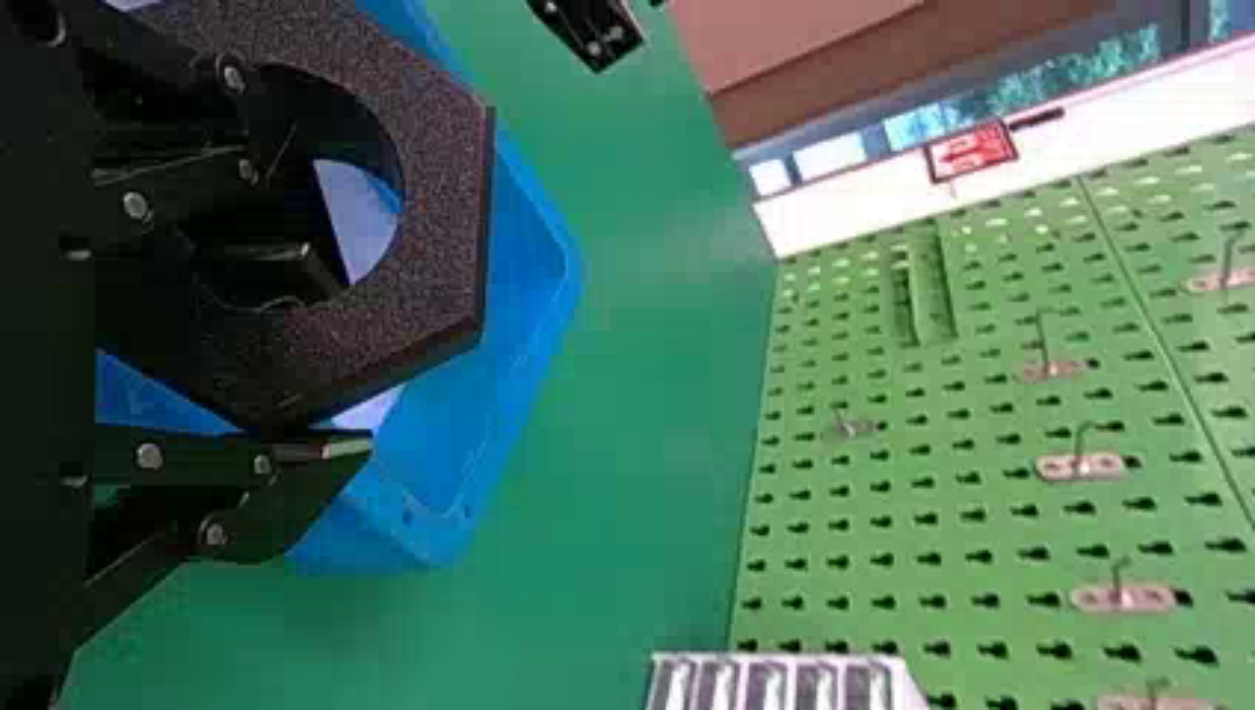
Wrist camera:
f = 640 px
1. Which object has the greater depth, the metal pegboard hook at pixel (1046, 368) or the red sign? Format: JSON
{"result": "red sign"}
